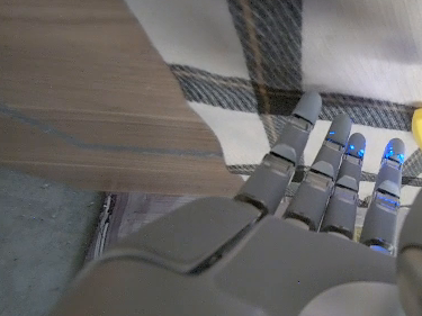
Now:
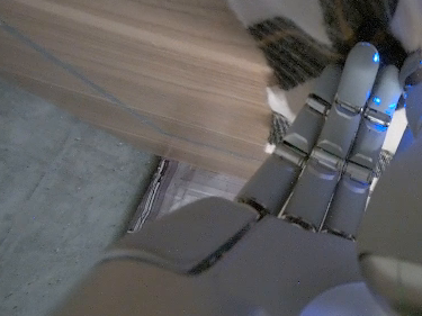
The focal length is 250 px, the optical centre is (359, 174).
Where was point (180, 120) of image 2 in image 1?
[73, 82]
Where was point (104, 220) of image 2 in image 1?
[40, 285]
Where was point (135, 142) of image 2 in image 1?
[45, 162]
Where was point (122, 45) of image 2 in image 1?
out of view
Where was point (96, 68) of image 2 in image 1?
out of view
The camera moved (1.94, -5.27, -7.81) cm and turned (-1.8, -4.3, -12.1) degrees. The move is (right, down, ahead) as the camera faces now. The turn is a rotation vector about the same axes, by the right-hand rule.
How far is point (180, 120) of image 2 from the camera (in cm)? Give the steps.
Match in image 1: (73, 82)
Lens distortion: small, but non-square pixels can throw off triangulation
Estimated depth ≈ 26.6 cm
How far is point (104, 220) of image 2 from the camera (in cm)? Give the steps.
Match in image 1: (40, 285)
Lens distortion: small, but non-square pixels can throw off triangulation
Estimated depth ≈ 62.3 cm
